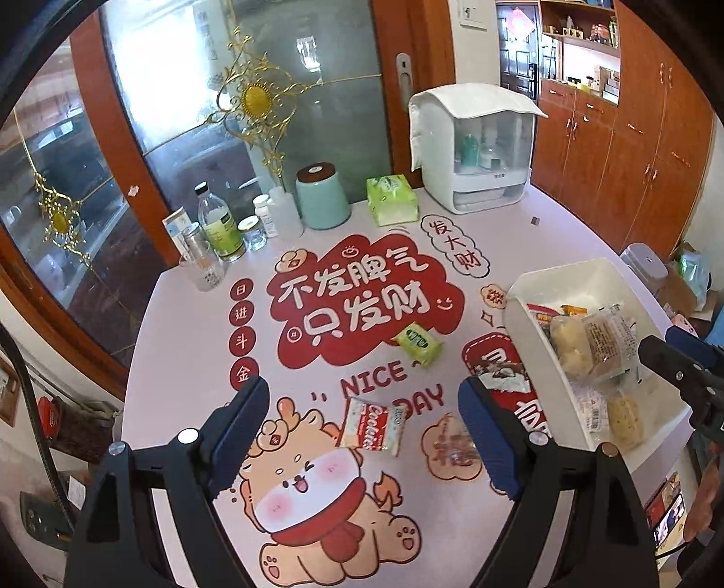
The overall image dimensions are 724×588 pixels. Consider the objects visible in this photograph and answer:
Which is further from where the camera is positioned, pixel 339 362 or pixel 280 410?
pixel 339 362

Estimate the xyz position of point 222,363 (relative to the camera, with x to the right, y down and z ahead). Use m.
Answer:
(-0.237, 0.098, 0.432)

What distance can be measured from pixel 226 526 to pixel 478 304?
1.701 ft

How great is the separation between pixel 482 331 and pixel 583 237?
0.429m

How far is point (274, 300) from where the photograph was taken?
51.0cm

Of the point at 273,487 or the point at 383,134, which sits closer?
the point at 273,487

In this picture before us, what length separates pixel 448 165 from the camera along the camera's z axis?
504 mm

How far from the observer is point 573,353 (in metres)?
0.295

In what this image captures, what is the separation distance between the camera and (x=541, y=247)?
50.6 centimetres

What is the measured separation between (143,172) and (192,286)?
0.322 meters

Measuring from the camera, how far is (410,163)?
658 mm

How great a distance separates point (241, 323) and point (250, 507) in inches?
12.70

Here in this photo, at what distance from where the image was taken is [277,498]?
0.286 m

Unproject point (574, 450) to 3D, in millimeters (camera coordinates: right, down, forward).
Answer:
(69, 46, 61)

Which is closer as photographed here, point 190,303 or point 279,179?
point 190,303

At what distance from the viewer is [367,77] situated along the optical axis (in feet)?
1.597

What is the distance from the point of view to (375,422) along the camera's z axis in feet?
1.076

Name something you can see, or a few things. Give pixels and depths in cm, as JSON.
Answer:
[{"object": "white bin", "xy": [516, 312], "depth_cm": 34.5}, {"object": "white cabinet", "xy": [473, 149], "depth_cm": 49.1}, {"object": "dark-printed packet", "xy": [500, 378], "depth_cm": 32.9}, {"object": "red-and-white cookie packet", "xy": [372, 425], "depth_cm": 32.5}, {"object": "mint canister", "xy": [322, 196], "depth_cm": 56.8}, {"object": "green packet", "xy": [417, 343], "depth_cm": 39.2}]
